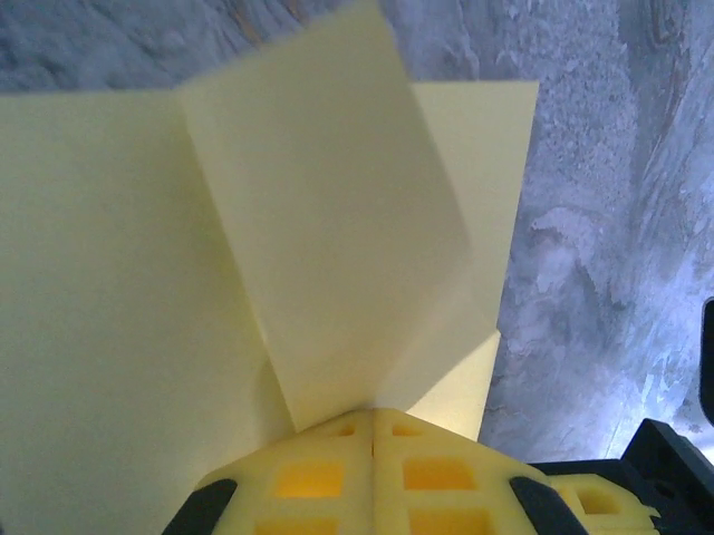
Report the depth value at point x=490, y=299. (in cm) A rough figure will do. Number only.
11
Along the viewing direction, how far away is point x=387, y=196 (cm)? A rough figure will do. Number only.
8
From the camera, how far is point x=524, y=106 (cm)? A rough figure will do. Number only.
10
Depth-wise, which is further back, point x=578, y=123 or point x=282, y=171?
point x=578, y=123
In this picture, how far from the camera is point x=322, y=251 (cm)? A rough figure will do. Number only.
7
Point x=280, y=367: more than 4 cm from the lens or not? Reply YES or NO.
YES.
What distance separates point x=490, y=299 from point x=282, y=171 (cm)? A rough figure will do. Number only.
7
